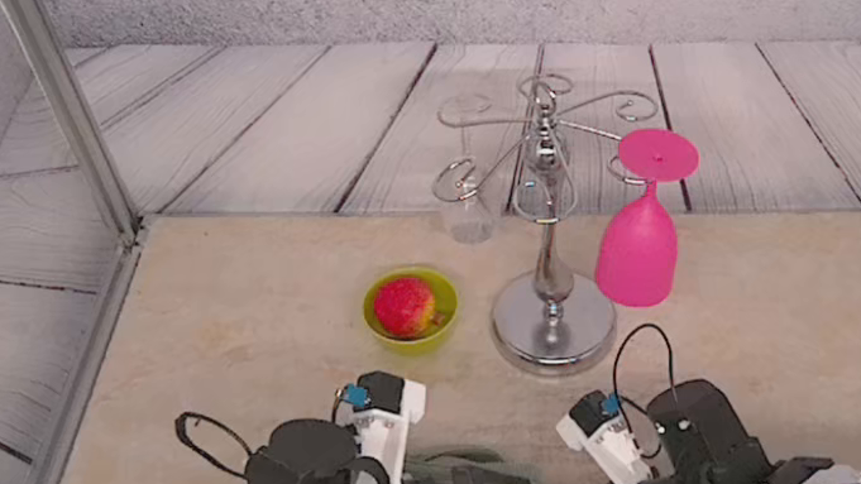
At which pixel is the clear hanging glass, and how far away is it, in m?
(469, 210), 1.063 m
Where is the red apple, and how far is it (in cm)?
(402, 305), 106.8 cm
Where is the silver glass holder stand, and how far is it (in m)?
(553, 322), 1.113 m
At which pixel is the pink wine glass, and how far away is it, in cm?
(637, 254), 95.1 cm
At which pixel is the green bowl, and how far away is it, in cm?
(445, 298), 109.9 cm
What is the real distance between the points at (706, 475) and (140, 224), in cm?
87.3
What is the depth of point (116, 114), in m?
1.152
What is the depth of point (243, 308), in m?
1.152
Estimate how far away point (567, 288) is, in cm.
106.6
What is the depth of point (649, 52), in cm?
108.6
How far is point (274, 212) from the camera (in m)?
1.264
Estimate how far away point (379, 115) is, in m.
1.148
